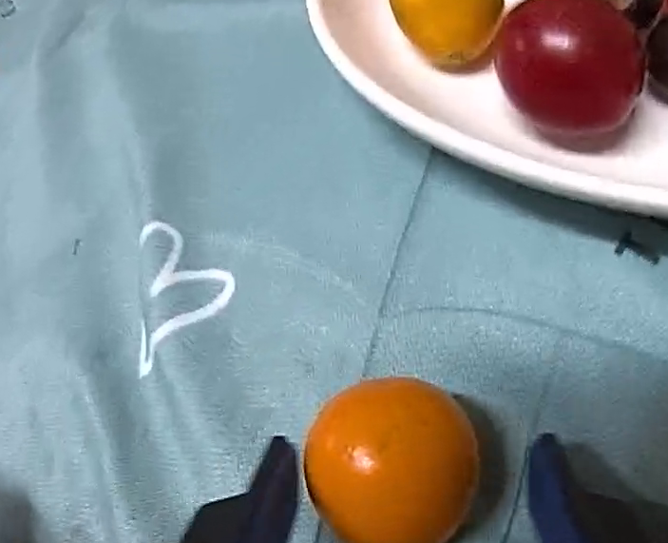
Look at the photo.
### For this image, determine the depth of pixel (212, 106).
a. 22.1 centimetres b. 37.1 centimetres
a

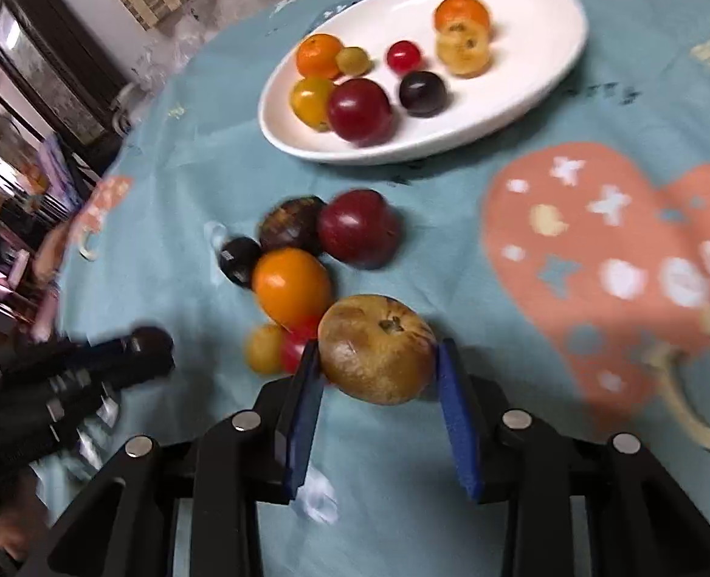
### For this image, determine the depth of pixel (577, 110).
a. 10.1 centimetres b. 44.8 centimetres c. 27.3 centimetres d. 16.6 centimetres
d

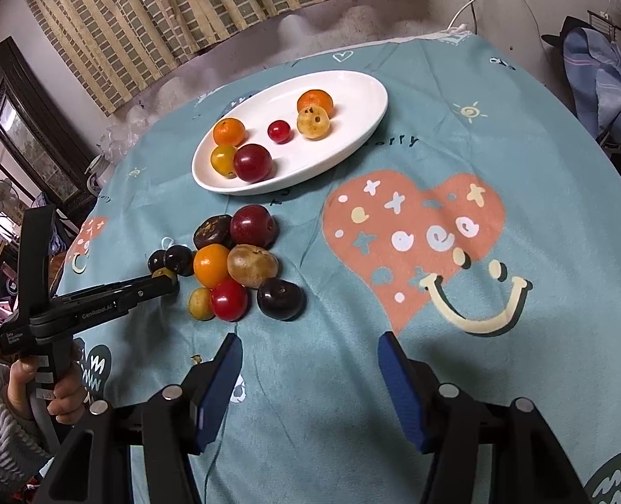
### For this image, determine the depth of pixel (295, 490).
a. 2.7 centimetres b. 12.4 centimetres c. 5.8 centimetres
b

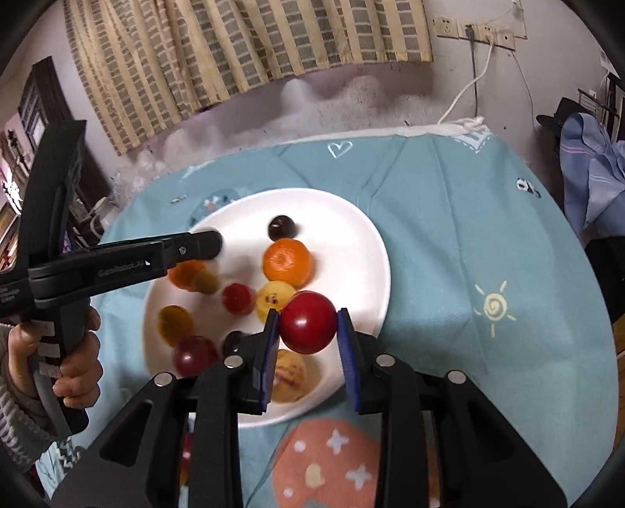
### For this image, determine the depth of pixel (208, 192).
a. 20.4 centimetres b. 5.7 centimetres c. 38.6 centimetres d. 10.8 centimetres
c

